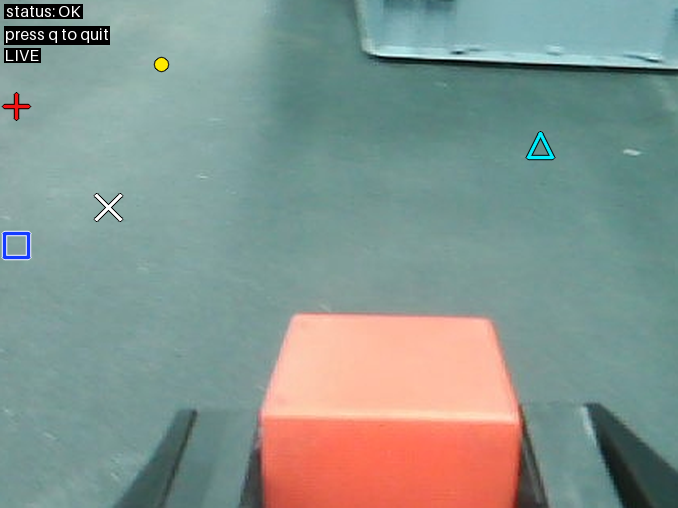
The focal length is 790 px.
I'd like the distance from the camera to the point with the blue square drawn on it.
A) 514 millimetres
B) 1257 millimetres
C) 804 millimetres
A
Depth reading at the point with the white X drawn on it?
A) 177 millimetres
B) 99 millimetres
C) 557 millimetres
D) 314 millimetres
C
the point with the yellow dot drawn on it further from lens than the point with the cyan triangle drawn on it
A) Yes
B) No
A
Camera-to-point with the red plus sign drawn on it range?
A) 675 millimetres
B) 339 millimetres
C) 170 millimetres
A
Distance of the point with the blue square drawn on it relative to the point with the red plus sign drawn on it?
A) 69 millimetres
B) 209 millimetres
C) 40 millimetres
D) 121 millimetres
B
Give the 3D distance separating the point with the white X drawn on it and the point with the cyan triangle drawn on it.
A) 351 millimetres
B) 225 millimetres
A
